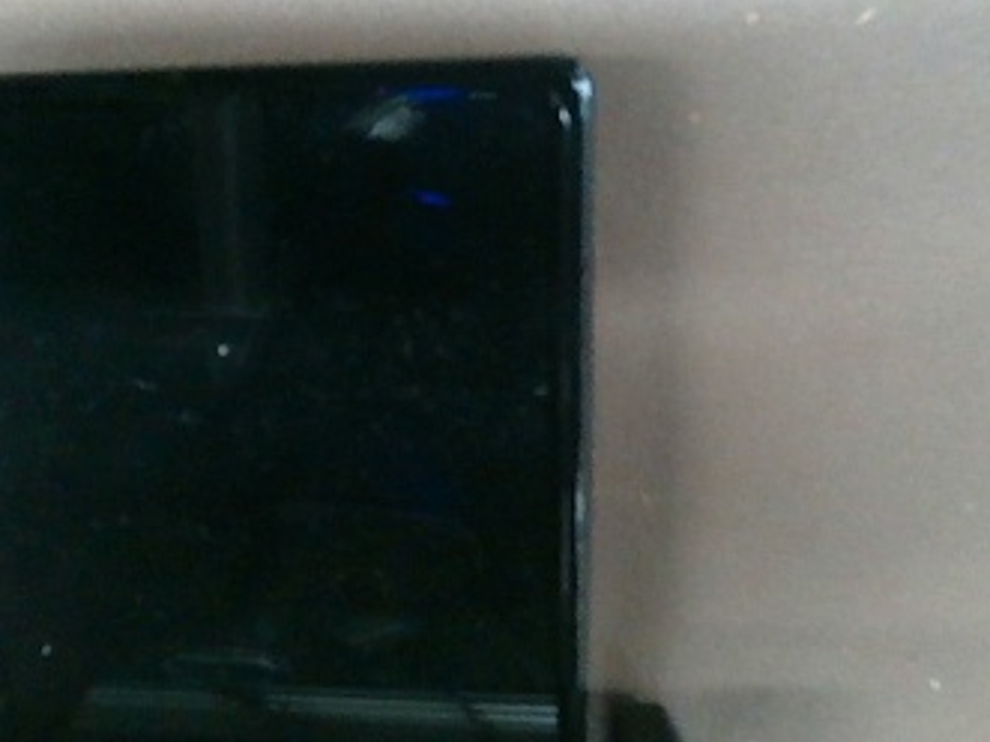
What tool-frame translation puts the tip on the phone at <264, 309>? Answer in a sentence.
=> Getting the fingertips onto the phone at <264, 309> requires moving 2 mm to the left, 65 mm up and 38 mm back.
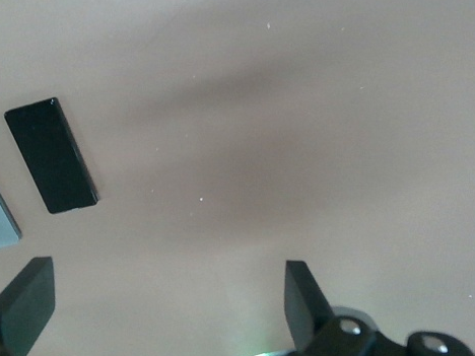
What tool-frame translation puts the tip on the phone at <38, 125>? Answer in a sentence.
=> Getting the fingertips onto the phone at <38, 125> requires moving 196 mm to the left, 21 mm up and 353 mm forward.
